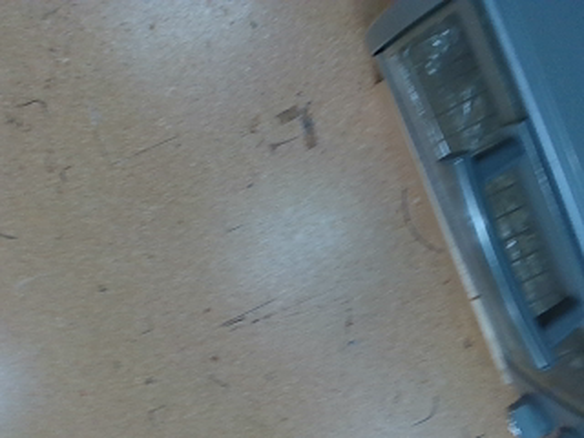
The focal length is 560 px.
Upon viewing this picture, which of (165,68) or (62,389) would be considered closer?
(165,68)

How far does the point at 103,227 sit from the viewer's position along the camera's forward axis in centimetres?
56.1

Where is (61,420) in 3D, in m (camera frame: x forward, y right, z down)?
(0.598, -0.255, 0.217)

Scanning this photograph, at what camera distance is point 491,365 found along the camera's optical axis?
1.927 ft

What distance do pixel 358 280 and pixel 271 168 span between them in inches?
5.69

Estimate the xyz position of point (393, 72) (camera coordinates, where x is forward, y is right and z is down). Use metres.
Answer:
(0.458, 0.076, -0.118)

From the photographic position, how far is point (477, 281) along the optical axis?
498 mm

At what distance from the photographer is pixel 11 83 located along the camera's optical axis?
53.8 centimetres

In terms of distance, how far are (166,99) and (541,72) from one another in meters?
0.354

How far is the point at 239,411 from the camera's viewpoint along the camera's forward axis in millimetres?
596

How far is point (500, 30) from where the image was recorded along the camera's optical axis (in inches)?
11.54

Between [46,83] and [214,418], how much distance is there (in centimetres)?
37.9

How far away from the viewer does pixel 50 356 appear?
23.03 inches

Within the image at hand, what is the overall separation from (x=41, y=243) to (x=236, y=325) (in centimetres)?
21.3

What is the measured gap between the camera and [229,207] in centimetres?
55.8

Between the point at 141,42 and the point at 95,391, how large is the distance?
35.9 centimetres

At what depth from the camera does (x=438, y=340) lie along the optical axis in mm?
582

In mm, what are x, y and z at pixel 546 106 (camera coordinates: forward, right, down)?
(300, 131, -59)

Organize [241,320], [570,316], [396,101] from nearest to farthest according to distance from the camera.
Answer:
1. [570,316]
2. [396,101]
3. [241,320]

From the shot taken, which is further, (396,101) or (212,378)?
(212,378)

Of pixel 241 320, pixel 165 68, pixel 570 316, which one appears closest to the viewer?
pixel 570 316

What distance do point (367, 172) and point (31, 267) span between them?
1.153 feet

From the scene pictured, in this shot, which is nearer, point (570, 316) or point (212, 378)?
point (570, 316)
